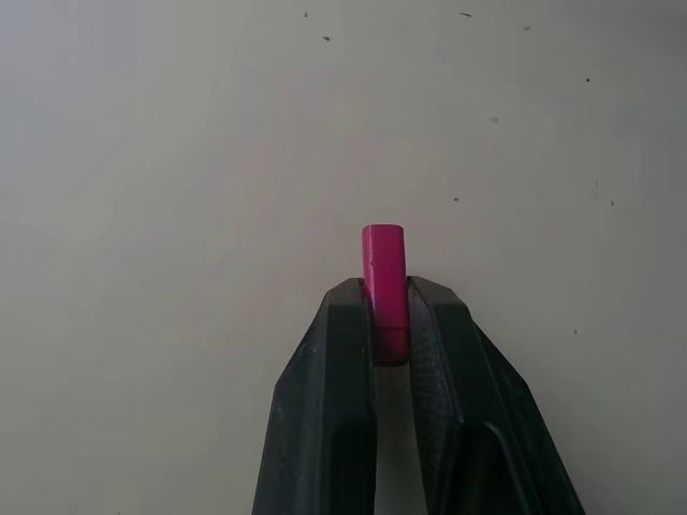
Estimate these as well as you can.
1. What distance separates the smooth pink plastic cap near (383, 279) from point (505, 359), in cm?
Approx. 3.1 cm
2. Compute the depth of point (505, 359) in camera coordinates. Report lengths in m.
Approx. 0.071 m
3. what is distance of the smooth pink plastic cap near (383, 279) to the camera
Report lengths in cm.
Approx. 9.3 cm
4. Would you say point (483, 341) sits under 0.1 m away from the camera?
Yes
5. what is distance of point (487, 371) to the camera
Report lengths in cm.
Approx. 6.6 cm
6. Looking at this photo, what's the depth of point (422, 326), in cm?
Approx. 8.0 cm
